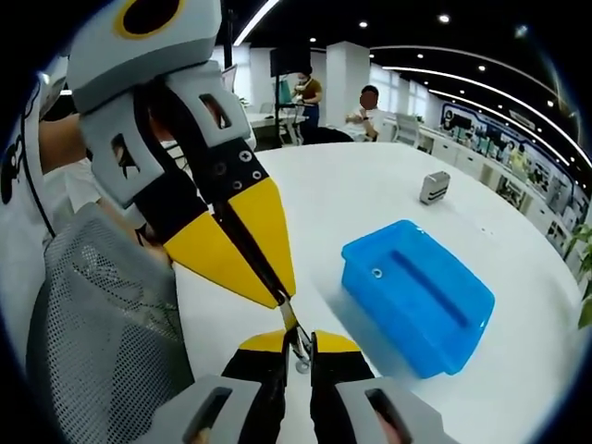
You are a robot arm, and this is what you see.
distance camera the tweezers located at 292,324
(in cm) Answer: 9 cm.
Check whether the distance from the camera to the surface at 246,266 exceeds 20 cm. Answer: No.
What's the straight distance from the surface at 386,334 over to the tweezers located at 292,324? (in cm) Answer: 13 cm.
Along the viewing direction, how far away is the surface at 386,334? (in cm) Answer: 17 cm.
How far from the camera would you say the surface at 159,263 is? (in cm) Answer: 22 cm.
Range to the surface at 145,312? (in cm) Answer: 16 cm.
